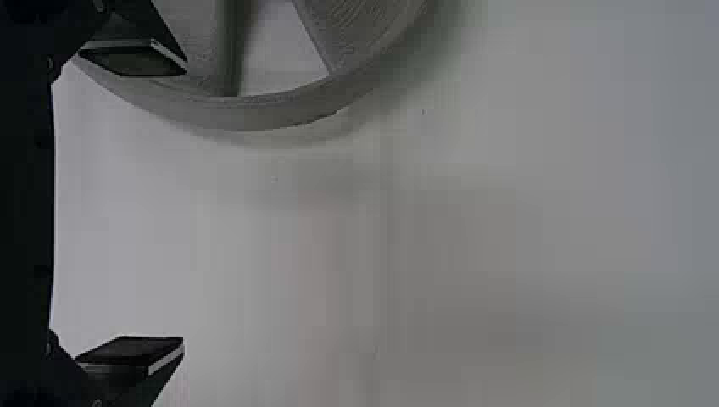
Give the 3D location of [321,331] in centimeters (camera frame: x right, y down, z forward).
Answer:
(-2.8, 8.8, 25.7)

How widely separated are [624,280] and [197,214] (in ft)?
1.035

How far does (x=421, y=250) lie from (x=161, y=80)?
207mm

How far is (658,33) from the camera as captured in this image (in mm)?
283

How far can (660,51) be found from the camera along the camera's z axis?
0.282 metres

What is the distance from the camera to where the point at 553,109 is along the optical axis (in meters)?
0.275

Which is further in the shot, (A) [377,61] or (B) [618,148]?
(B) [618,148]

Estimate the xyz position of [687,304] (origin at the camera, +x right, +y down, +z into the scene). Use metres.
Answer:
(0.244, 0.073, 0.270)

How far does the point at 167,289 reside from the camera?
25.3cm

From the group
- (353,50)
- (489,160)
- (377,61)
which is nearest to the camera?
(377,61)

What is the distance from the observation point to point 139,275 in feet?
0.830

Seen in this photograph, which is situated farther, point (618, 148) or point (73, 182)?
point (618, 148)

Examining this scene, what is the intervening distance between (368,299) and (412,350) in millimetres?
48

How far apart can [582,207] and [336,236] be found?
7.24 inches

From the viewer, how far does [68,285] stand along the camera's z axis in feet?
0.823

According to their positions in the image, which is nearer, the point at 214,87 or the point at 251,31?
the point at 214,87

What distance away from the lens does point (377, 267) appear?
0.857ft

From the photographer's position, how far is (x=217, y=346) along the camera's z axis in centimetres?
25.3

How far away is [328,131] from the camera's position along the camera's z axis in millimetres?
265

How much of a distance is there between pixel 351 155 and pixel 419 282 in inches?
4.07

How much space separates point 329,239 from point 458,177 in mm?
104

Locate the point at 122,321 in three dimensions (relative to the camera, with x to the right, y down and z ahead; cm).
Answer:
(-16.5, 7.9, 25.1)

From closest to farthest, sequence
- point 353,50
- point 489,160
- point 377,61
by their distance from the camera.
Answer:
1. point 377,61
2. point 353,50
3. point 489,160
